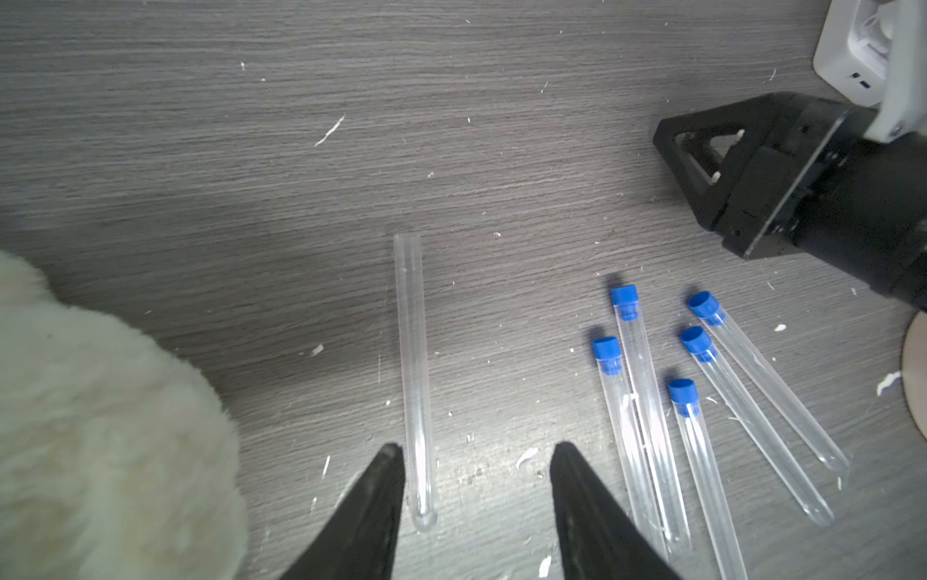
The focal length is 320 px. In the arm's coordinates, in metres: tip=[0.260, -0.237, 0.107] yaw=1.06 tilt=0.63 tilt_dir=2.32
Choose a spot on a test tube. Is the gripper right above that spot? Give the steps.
Test tube: at (407, 242)
Spot straight below the gripper: (434, 397)
Error right in the picture ≈ -0.017 m
Error up in the picture ≈ 0.083 m
Picture right, in the arm's axes = (cos(yaw), sin(yaw)) = (cos(1.06), sin(1.06)) = (0.489, 0.872)
Picture up, in the arm's axes = (-sin(yaw), cos(yaw)) = (-0.872, 0.489)
Move = error right × picture right + error up × picture up = -0.017 × (0.489, 0.872) + 0.083 × (-0.872, 0.489) = (-0.081, 0.026) m
Target = tip + move = (0.260, -0.237) + (-0.081, 0.026) = (0.179, -0.211) m
Length of the move = √((-0.081)² + 0.026²) = 0.085 m
Lined up (within 0.02 m)? 0.085 ≥ 0.02, so no
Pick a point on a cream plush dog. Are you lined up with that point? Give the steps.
Cream plush dog: at (123, 504)
Spot straight below the gripper: (434, 397)
Error right in the picture ≈ -0.094 m
Error up in the picture ≈ -0.007 m
Picture right, in the arm's axes = (cos(yaw), sin(yaw)) = (cos(1.06), sin(1.06)) = (0.489, 0.872)
Picture up, in the arm's axes = (-sin(yaw), cos(yaw)) = (-0.872, 0.489)
Move = error right × picture right + error up × picture up = -0.094 × (0.489, 0.872) + (-0.007) × (-0.872, 0.489) = (-0.040, -0.085) m
Target = tip + move = (0.260, -0.237) + (-0.040, -0.085) = (0.220, -0.322) m
Length of the move = √((-0.040)² + (-0.085)²) = 0.094 m
Lined up (within 0.02 m)? 0.094 ≥ 0.02, so no
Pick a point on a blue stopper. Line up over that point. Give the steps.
Blue stopper: at (625, 300)
Spot straight below the gripper: (434, 397)
Error right in the picture ≈ 0.117 m
Error up in the picture ≈ 0.052 m
Picture right, in the arm's axes = (cos(yaw), sin(yaw)) = (cos(1.06), sin(1.06)) = (0.489, 0.872)
Picture up, in the arm's axes = (-sin(yaw), cos(yaw)) = (-0.872, 0.489)
Move = error right × picture right + error up × picture up = 0.117 × (0.489, 0.872) + 0.052 × (-0.872, 0.489) = (0.012, 0.127) m
Target = tip + move = (0.260, -0.237) + (0.012, 0.127) = (0.272, -0.110) m
Length of the move = √(0.012² + 0.127²) = 0.128 m
Lined up to begin with (within 0.02 m)? 0.128 ≥ 0.02, so no
